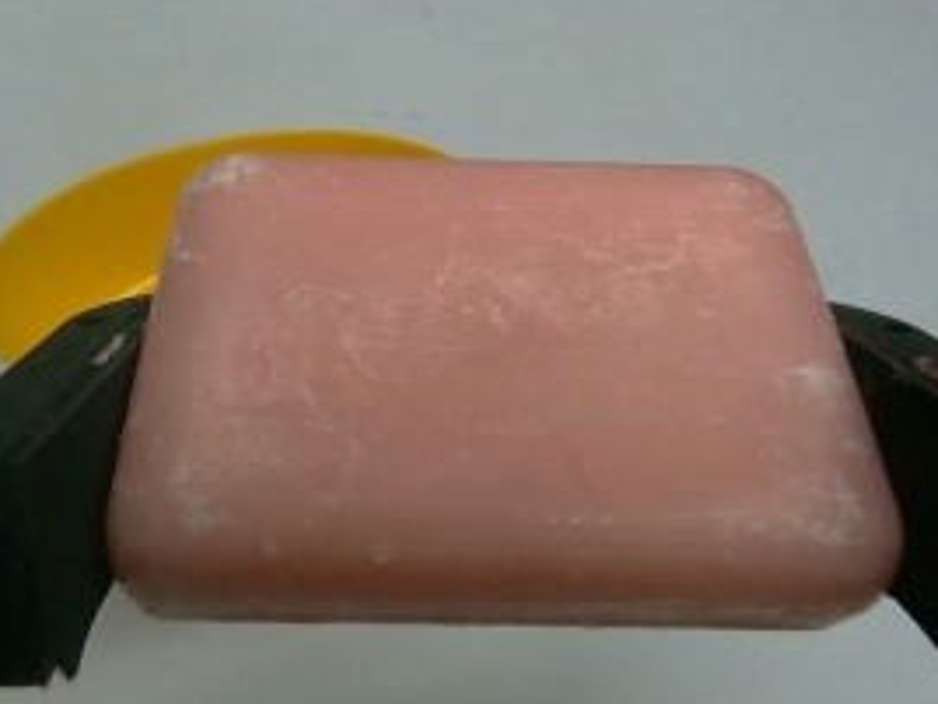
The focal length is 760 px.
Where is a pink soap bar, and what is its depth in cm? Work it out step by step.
Pixel: (498, 411)
Endpoints: (136, 385), (857, 396)
Size in the image = √((857 − 136)² + (396 − 385)²) = 721 px
Actual size ≈ 7.2 cm
Depth = focal length × actual size ÷ size in the image = 760 × 7.2 ÷ 721 = 7.6 cm
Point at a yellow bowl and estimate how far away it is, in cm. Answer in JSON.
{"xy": [75, 257], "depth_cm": 19.0}
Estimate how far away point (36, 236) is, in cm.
18.2
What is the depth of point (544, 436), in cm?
7.2
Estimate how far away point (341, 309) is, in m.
0.079
